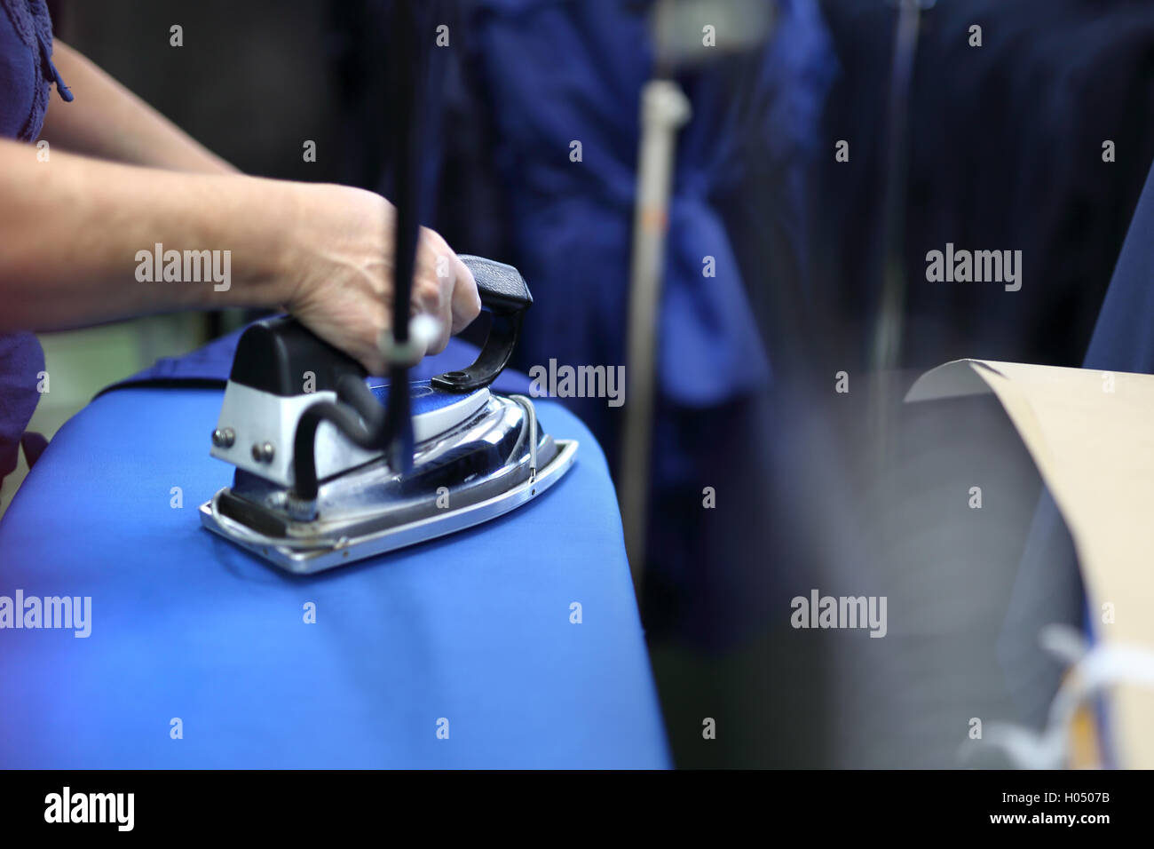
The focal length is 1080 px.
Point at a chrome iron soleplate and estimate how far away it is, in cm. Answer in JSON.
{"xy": [397, 533], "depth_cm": 58.5}
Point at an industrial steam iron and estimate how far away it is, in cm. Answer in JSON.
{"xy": [356, 450], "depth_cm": 58.8}
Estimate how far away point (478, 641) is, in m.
0.510
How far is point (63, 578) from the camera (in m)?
0.541
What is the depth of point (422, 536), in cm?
59.7
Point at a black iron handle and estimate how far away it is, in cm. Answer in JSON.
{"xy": [328, 364], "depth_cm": 57.1}
